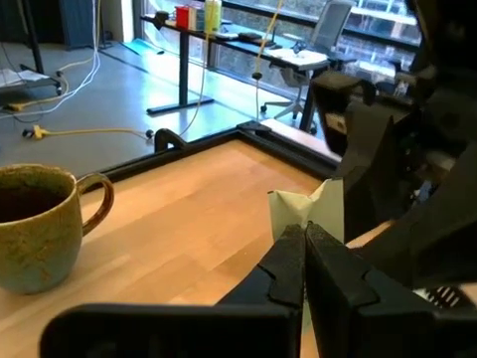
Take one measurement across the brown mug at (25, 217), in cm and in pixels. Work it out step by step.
Physical size ≈ 13.0 cm
Edges: (14, 291), (34, 164)
Size in pixels = sqrt((34 - 14)^2 + (291 - 164)^2) = 129 px
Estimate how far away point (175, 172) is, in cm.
59.4
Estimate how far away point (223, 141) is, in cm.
72.9
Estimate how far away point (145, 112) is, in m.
3.172
